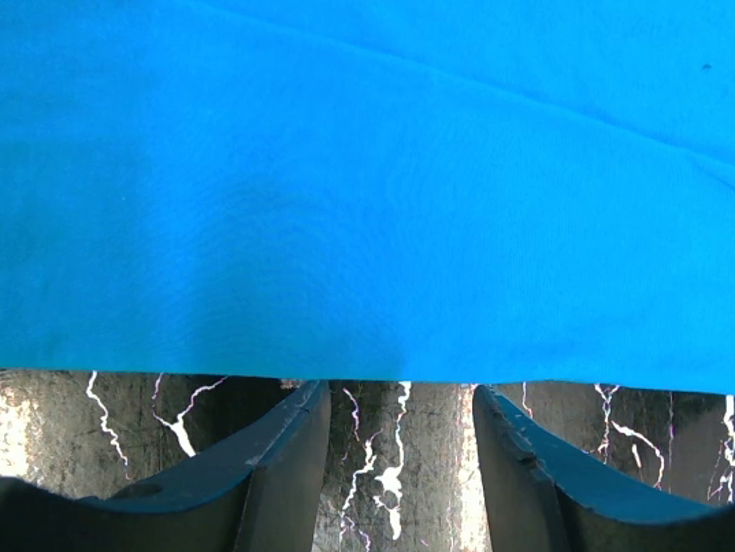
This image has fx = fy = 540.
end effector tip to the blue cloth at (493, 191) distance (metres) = 0.108
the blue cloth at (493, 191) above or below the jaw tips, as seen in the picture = above
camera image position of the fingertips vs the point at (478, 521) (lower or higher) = higher
